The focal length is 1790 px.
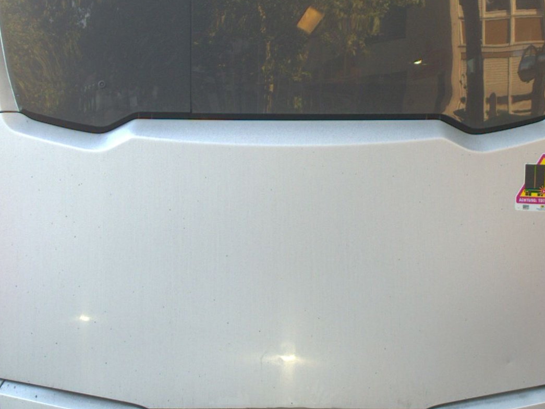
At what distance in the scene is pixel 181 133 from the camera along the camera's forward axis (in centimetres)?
626

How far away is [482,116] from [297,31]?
0.71m

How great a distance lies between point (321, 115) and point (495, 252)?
78cm

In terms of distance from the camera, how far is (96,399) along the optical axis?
20.6 ft

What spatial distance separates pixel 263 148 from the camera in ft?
20.6

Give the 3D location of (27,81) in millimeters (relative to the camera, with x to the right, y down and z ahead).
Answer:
(-861, -430, 6256)

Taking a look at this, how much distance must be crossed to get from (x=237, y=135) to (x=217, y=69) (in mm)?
242

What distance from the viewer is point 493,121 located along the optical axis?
20.7 ft

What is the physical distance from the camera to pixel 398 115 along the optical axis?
6.26 m

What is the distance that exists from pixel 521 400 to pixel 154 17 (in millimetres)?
1858

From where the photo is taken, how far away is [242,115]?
628cm

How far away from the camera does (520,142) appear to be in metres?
6.34

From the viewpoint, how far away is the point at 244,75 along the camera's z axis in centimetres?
627

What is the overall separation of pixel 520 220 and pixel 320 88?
846mm

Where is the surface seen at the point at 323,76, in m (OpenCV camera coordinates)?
(0.18, -0.45, 6.31)

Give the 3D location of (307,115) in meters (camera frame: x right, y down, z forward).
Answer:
(0.12, -0.31, 6.27)

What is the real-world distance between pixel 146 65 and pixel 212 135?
34 centimetres

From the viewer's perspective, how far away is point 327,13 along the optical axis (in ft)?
20.7
